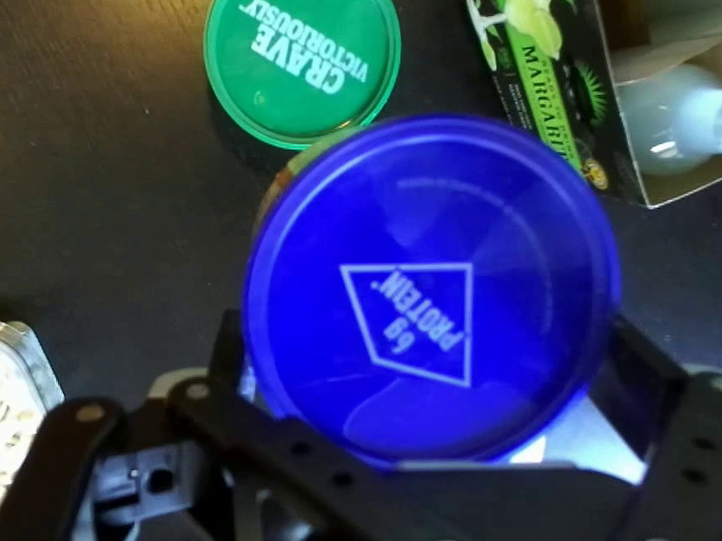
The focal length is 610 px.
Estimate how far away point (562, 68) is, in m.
0.271
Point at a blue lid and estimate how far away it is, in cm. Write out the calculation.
Location: (434, 277)
Edge pixels: (243, 298), (618, 279)
Span in the image = sqrt((618 - 243)**2 + (298 - 279)**2) = 375 px
True span ~ 8.7 cm
Distance = focal length * true span / span in the image = 610 * 8.7 / 375 = 14.2 cm
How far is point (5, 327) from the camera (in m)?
0.301
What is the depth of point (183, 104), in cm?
32.9
